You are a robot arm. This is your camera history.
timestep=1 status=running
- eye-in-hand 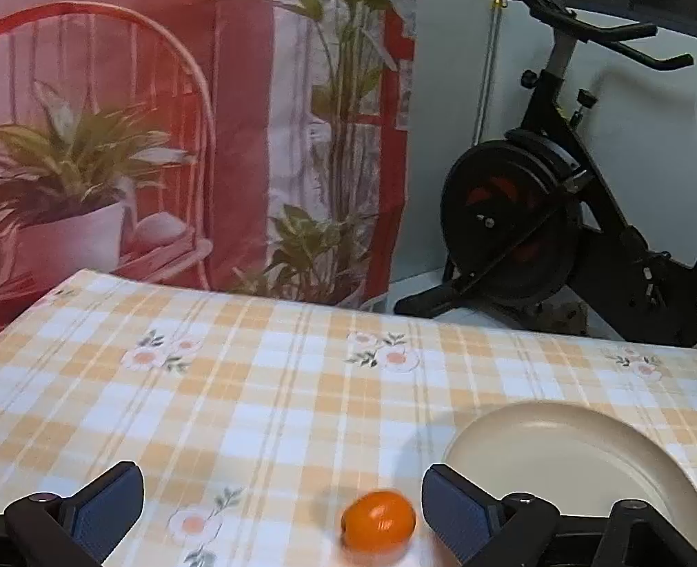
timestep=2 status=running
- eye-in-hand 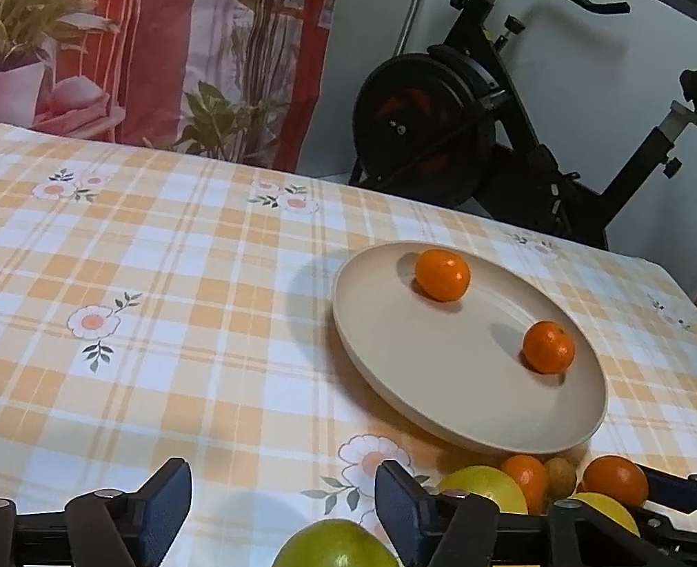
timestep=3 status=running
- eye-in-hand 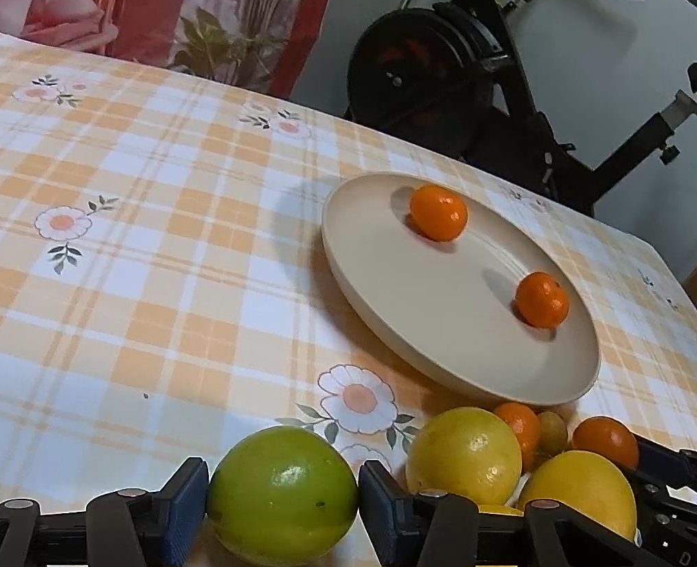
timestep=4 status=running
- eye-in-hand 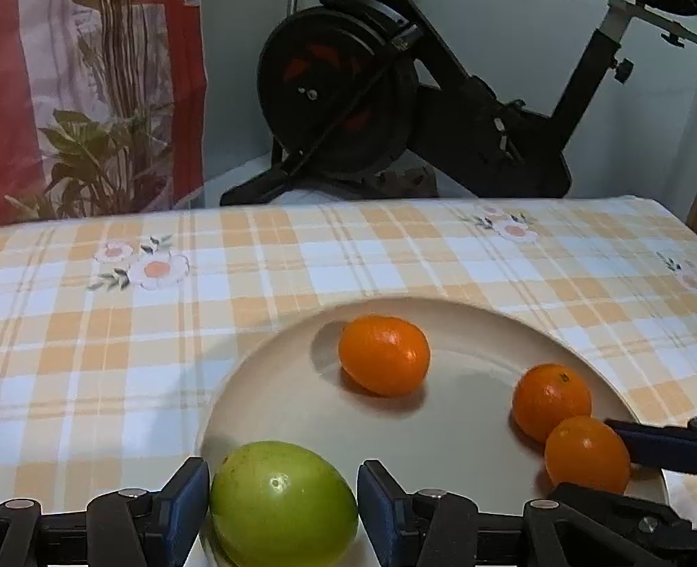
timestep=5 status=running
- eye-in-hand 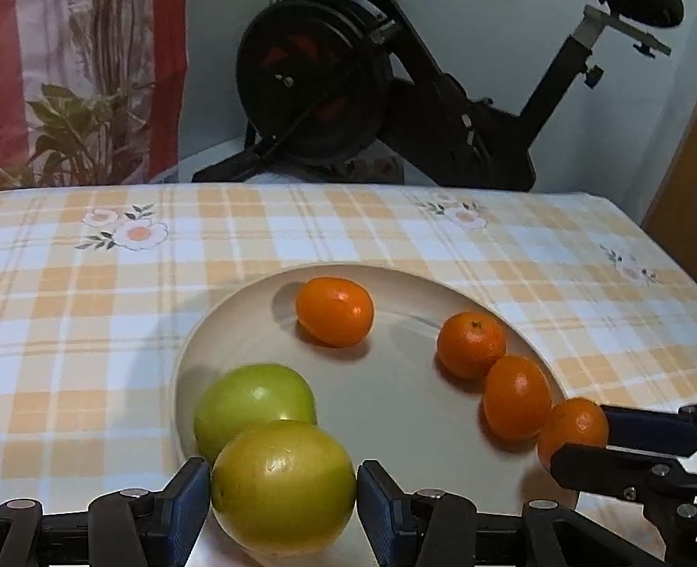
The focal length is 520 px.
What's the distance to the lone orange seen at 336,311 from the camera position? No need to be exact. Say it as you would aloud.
Twenty-six centimetres
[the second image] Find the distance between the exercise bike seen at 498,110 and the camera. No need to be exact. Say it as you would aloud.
One hundred twenty-seven centimetres
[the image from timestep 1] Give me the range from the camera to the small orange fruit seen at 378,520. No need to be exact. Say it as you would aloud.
Twenty-five centimetres
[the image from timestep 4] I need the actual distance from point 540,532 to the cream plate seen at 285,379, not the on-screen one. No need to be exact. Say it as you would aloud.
Fifteen centimetres
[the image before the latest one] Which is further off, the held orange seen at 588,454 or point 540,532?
The held orange seen at 588,454
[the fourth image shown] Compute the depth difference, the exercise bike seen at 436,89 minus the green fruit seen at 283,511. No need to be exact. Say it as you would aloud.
One hundred centimetres
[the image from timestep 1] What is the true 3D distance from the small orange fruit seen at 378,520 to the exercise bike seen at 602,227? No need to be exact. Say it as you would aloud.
One hundred sixteen centimetres
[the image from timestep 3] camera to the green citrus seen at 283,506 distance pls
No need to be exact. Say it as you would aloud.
Thirteen centimetres
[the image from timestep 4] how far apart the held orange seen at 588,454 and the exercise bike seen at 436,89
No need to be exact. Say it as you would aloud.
One hundred eight centimetres
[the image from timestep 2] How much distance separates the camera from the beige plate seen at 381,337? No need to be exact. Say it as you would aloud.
Thirty-two centimetres
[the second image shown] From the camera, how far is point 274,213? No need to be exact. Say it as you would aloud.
Forty-three centimetres
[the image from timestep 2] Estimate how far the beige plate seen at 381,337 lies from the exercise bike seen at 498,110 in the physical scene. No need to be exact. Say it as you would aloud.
One hundred fourteen centimetres
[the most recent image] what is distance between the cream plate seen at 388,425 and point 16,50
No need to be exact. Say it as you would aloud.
Sixty-five centimetres
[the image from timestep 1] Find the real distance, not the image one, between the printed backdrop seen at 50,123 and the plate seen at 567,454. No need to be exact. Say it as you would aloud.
Fifty-eight centimetres
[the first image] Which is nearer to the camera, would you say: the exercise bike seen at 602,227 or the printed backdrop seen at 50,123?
The printed backdrop
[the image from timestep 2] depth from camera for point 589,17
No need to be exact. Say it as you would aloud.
One hundred twenty-four centimetres
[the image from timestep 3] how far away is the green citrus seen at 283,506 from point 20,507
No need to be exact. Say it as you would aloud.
Seven centimetres
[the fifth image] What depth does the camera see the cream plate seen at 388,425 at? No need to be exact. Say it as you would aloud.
Twenty-four centimetres
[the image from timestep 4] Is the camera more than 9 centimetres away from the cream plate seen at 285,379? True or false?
True
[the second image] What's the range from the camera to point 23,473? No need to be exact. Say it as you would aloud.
Eighteen centimetres
